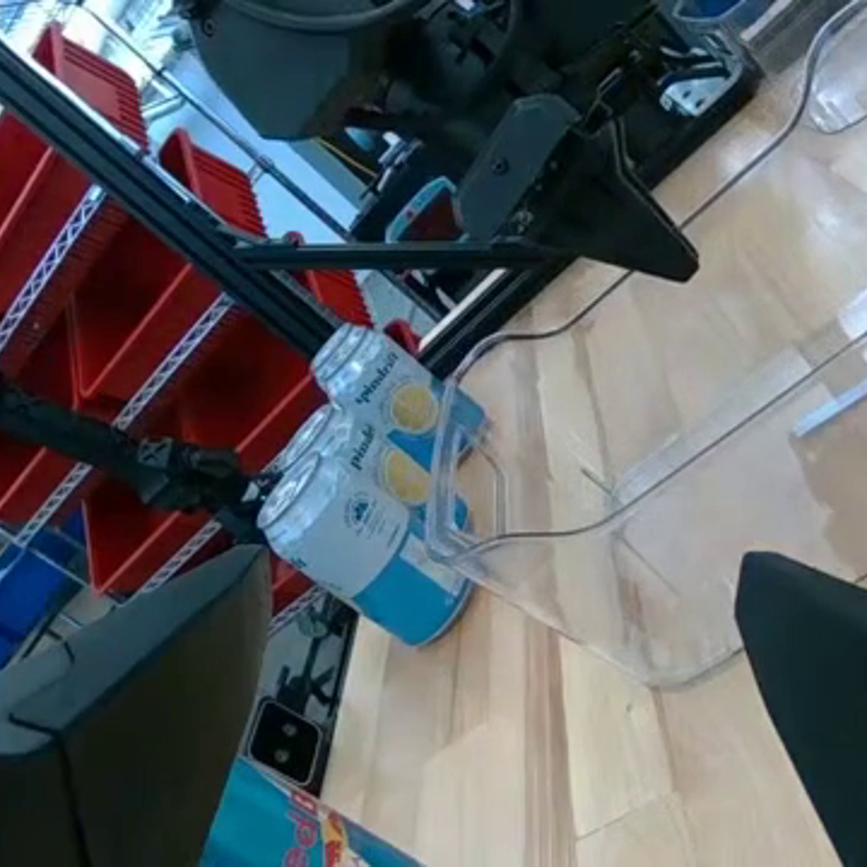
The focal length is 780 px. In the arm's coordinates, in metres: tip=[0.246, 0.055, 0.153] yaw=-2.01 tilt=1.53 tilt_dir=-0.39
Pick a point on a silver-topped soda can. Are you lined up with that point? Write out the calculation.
Silver-topped soda can: at (343, 531)
Where the gripper would land if it went straight down: right of the picture
Offset right in the picture ~ -0.160 m
Offset up in the picture ~ 0.276 m
Picture right, in the arm's axes = (cos(yaw), sin(yaw)) = (cos(-2.01), sin(-2.01)) = (-0.425, -0.905)
Picture up, in the arm's axes = (-sin(yaw), cos(yaw)) = (0.905, -0.425)
Move = offset right * picture right + offset up * picture up = -0.160 * (-0.425, -0.905) + 0.276 * (0.905, -0.425) = (0.318, 0.028) m
Goal = tip + move = (0.246, 0.055) + (0.318, 0.028) = (0.564, 0.083) m
Length of the move = sqrt(0.318**2 + 0.028**2) = 0.319 m
Lined up (within 0.02 m)? 0.319 >= 0.02, so no
